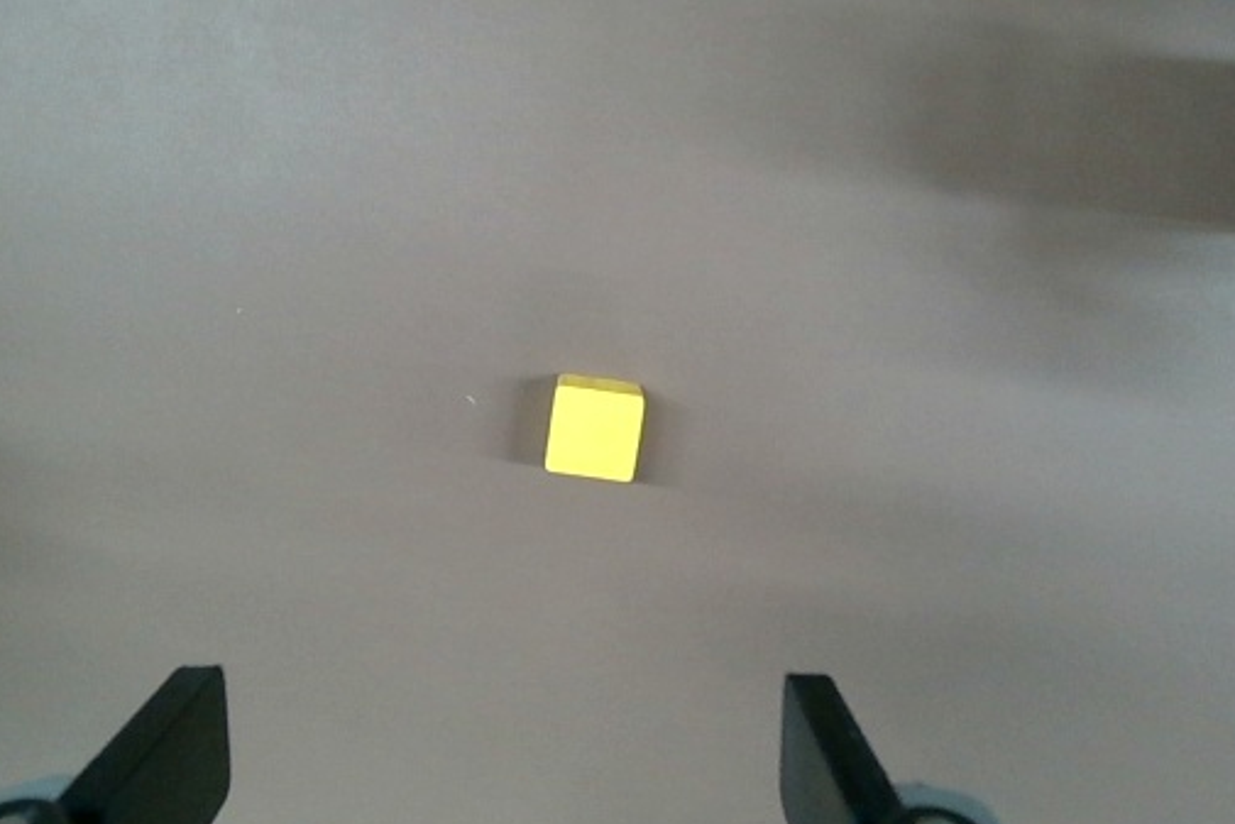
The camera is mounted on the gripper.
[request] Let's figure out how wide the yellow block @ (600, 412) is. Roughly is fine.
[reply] 5cm
